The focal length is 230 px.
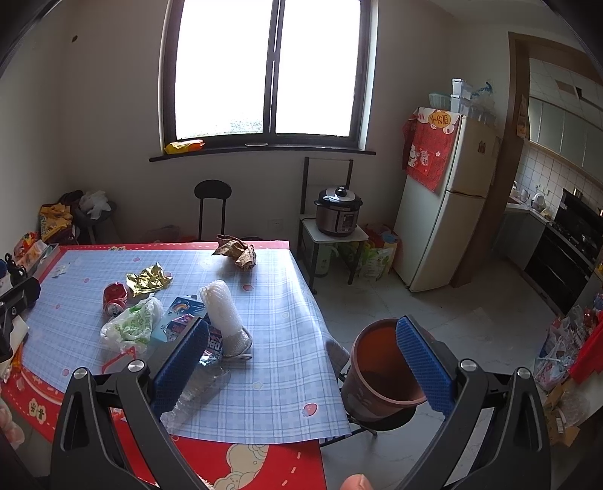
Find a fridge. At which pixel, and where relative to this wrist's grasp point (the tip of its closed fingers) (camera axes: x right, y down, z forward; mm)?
(445, 196), offset (931, -384, 1122)

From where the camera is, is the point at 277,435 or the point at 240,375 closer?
the point at 277,435

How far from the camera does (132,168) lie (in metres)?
1.188

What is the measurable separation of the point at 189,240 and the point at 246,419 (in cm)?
139.2

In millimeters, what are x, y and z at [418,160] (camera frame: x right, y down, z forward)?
(857, -651, 1433)

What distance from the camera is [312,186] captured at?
1652 mm

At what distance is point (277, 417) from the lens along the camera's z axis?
34.6 cm

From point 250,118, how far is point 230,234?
34.24 inches

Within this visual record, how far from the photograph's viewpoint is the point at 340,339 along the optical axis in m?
1.343

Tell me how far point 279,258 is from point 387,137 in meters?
1.402

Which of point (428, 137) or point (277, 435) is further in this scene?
point (428, 137)

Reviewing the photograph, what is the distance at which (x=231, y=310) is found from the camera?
0.458m

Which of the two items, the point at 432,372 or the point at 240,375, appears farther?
the point at 240,375

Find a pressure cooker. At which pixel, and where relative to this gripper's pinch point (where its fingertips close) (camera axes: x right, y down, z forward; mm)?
(339, 215), offset (239, -250, 1251)

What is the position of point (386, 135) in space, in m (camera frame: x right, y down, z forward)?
(0.665, -0.886, 1.533)

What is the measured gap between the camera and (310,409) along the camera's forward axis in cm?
34.3

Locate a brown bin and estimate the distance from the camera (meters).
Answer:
(383, 368), 0.636 meters

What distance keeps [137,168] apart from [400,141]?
1946 mm

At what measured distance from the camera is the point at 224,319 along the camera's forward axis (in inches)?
17.47

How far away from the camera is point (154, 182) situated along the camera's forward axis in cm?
129.6
